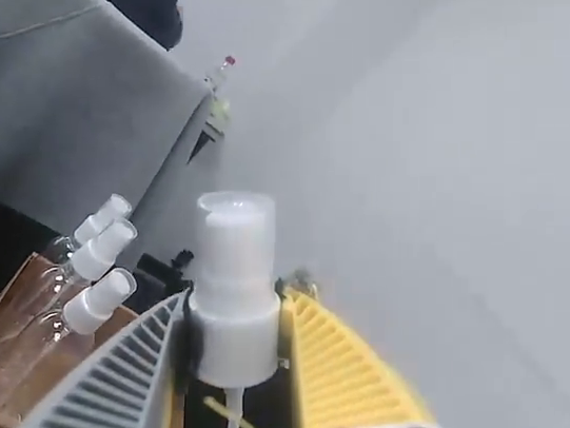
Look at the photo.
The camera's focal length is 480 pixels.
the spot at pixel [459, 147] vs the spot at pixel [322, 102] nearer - the spot at pixel [459, 147]
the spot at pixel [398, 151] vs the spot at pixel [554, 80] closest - the spot at pixel [554, 80]
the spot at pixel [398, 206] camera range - 111.8 centimeters
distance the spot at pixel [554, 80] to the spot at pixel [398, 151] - 34.6 centimeters
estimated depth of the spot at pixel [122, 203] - 34.6 centimeters
